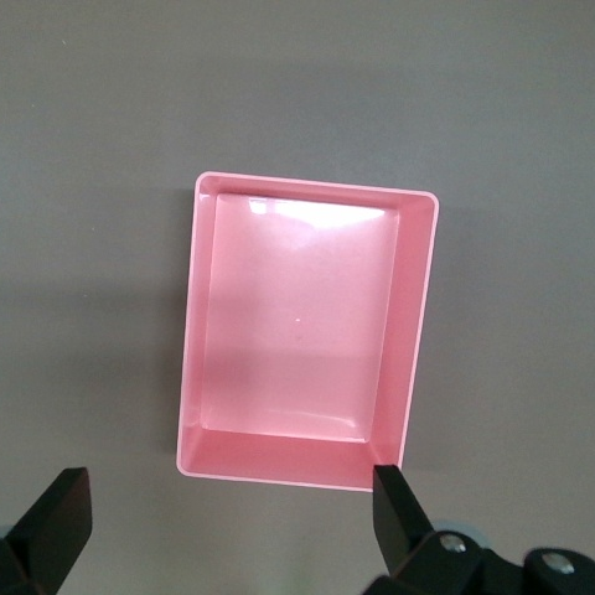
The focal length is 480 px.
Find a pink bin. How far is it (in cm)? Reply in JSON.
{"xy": [303, 335], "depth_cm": 59.0}
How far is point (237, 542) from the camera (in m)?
0.637
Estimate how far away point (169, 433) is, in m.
0.614
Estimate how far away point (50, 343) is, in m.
0.599
